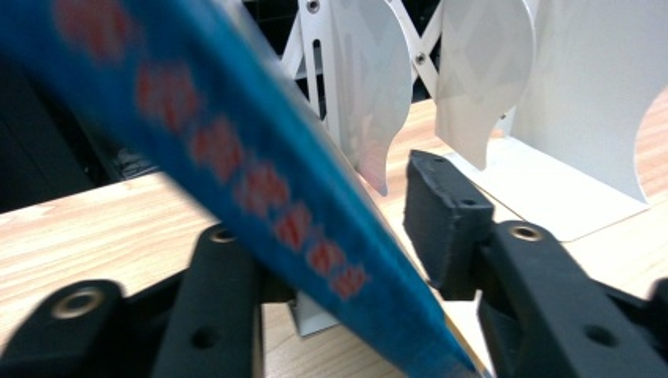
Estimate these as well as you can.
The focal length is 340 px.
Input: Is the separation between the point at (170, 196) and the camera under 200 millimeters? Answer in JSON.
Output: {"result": false}
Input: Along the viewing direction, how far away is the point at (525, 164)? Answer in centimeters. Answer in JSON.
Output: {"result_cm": 31.0}
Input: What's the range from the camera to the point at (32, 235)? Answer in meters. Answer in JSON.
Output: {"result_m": 0.298}
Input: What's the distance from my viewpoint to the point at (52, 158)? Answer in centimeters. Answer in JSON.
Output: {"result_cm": 117.9}
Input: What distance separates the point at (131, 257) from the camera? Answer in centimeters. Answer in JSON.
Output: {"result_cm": 26.3}
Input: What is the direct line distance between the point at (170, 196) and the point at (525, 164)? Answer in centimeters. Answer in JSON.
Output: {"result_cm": 33.4}
